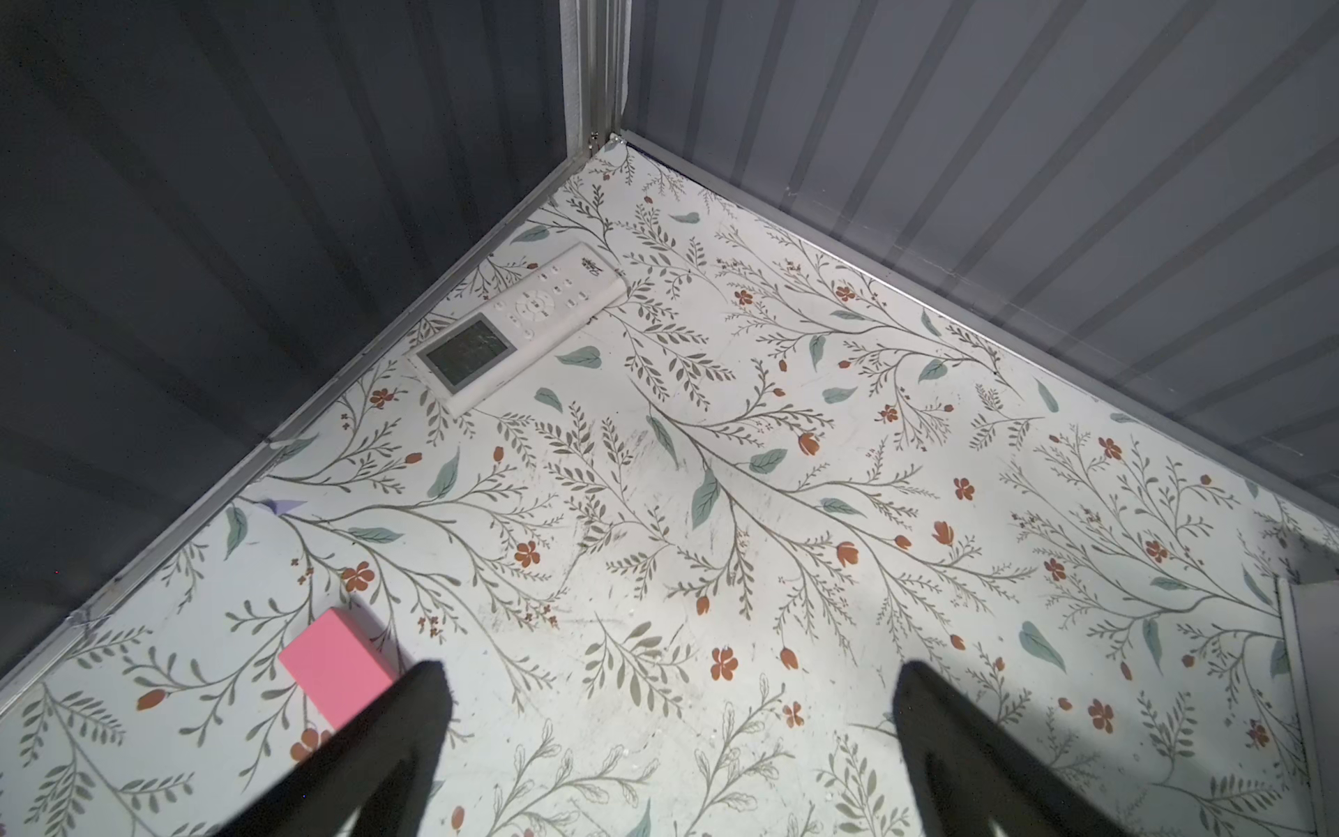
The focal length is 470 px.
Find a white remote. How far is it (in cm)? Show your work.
Position in the image: (509, 333)
Endpoints: (429, 387), (611, 266)
Size in pixels = sqrt((611 - 429)^2 + (387 - 266)^2) = 219 px
True size: about 15.3 cm
Depth = focal length * true size / size in pixels = 470 * 15.3 / 219 = 32.8 cm
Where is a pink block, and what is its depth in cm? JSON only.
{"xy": [332, 660], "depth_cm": 22.8}
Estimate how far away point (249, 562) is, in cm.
25.3
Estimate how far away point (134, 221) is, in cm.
21.7
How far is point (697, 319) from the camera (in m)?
0.371
